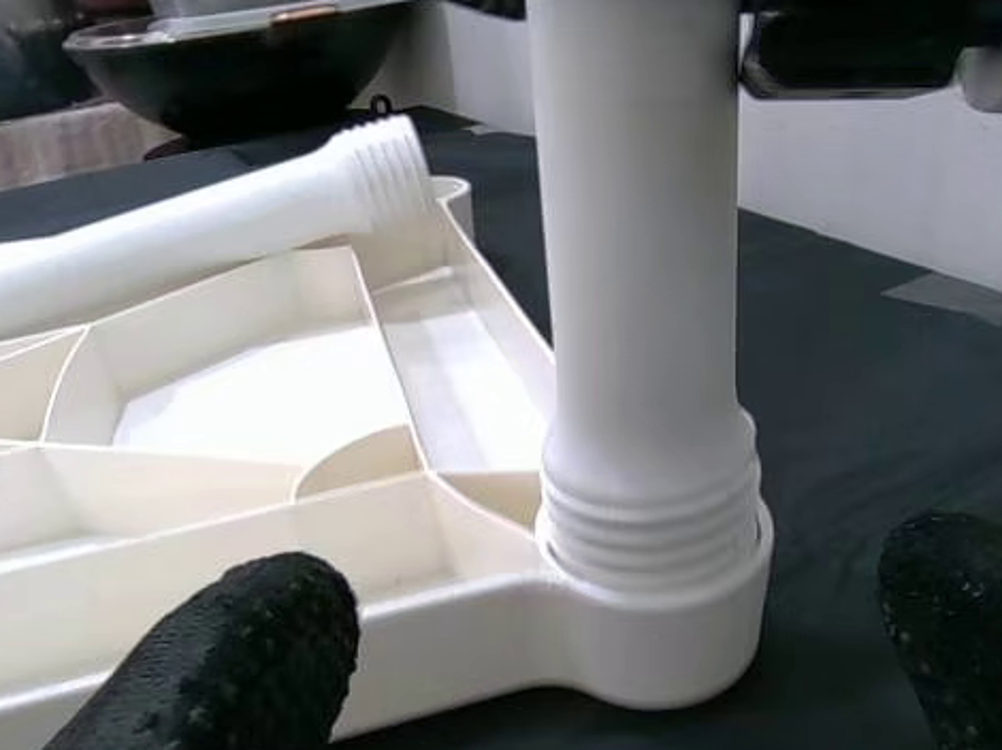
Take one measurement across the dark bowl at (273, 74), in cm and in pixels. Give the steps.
Real size ~ 25.5 cm
Opposite edges: (99, 85), (377, 69)
Size in the image = sqrt((377 - 99)**2 + (85 - 69)**2) = 278 px
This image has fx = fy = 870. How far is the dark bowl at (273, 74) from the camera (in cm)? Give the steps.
Distance = focal length * real size / size in the image = 870 * 25.5 / 278 = 79.8 cm
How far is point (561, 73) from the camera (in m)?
0.145
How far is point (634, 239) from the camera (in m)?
0.155
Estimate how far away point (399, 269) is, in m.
0.429
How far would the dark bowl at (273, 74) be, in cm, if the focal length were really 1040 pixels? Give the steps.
Distance = focal length * real size / size in the image = 1040 * 25.5 / 278 = 95.4 cm
